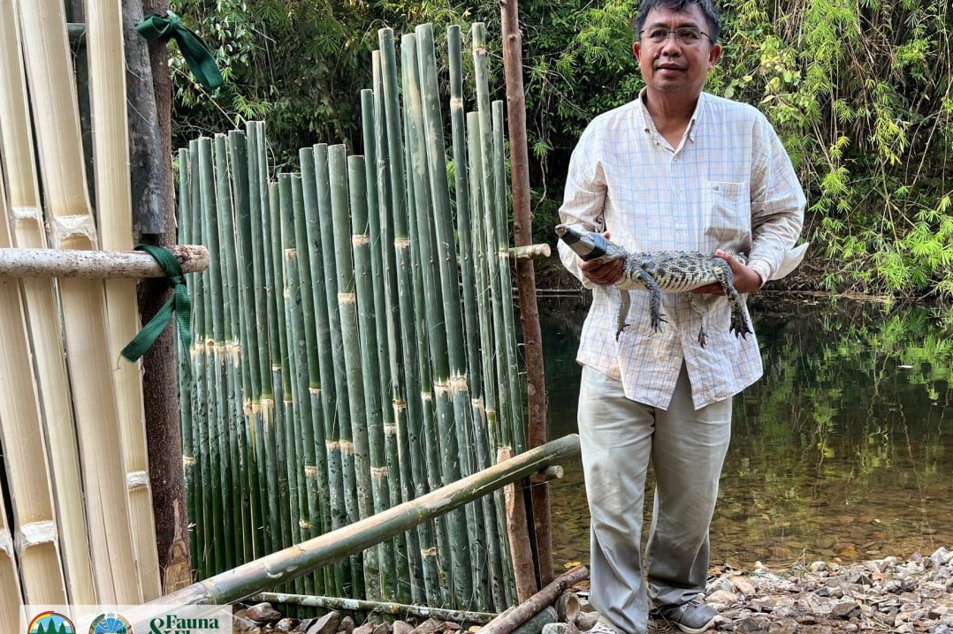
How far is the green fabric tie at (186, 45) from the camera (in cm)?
157.9
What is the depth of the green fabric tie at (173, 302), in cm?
151.7
